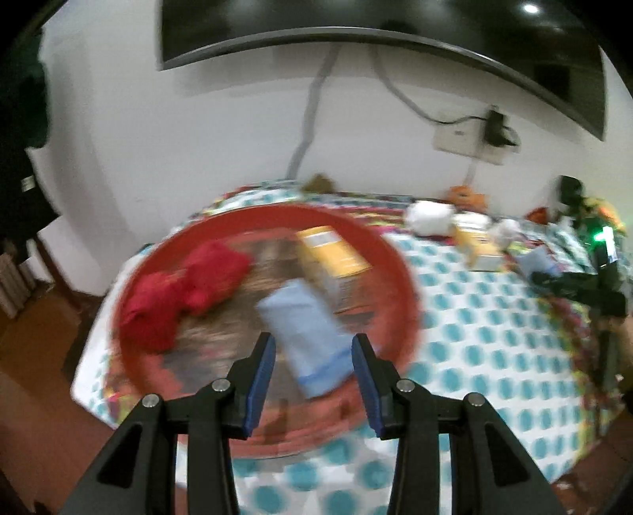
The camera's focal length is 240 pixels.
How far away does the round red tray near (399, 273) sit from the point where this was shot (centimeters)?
24.9 centimeters.
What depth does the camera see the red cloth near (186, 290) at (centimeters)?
21.4 centimeters.
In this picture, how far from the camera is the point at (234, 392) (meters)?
0.073 meters.
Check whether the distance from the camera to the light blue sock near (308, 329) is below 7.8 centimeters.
No.
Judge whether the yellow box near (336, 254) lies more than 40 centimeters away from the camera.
No.
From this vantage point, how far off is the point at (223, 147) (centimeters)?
43.8 centimeters.
